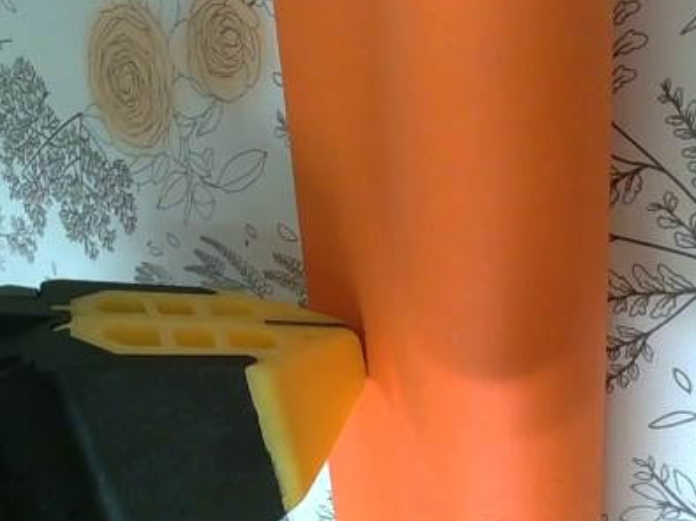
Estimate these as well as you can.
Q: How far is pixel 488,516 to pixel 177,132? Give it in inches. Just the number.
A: 5.1
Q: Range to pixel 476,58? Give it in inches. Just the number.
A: 4.0
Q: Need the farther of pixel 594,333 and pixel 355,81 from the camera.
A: pixel 355,81
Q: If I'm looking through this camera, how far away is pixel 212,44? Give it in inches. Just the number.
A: 7.0
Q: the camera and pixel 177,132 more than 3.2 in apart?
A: yes
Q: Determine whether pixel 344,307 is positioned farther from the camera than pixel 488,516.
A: yes
